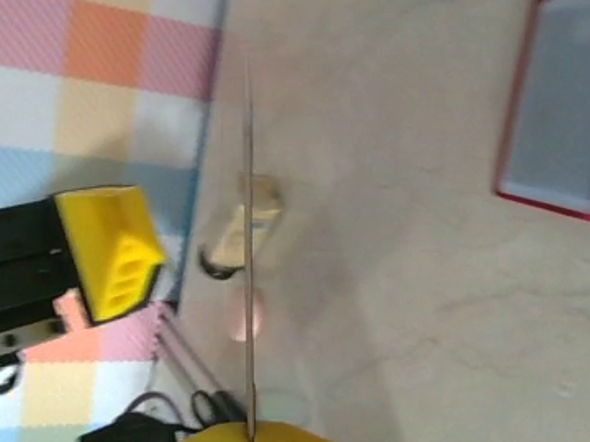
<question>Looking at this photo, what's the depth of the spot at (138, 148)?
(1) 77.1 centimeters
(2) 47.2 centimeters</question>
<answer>1</answer>
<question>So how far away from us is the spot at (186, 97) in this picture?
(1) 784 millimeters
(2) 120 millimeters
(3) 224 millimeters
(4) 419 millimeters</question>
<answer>1</answer>
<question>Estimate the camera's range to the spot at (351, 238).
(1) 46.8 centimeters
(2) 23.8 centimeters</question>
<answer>1</answer>
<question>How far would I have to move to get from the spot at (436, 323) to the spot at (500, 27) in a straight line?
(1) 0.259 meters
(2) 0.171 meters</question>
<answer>2</answer>
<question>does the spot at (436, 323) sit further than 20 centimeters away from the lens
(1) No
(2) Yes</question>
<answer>2</answer>
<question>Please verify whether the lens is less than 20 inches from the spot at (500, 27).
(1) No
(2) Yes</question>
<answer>2</answer>
